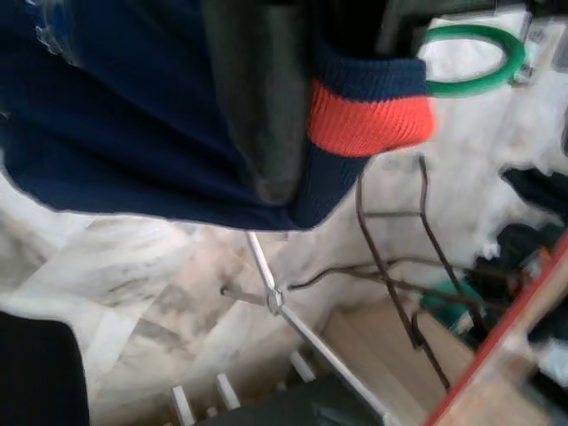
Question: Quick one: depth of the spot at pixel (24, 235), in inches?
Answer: 30.7 in

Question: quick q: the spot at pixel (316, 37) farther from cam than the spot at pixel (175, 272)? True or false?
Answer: false

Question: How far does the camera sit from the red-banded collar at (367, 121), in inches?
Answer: 2.7 in

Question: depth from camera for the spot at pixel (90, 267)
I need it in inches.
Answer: 35.3 in

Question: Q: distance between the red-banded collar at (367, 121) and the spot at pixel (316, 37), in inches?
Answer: 0.7 in

